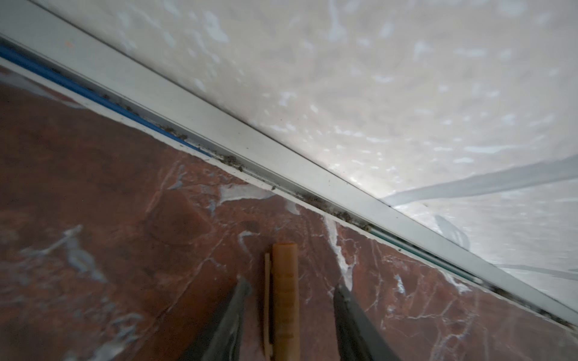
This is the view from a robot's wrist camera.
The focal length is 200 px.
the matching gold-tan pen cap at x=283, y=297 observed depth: 0.101m
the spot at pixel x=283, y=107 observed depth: 0.115m
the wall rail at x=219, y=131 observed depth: 0.125m
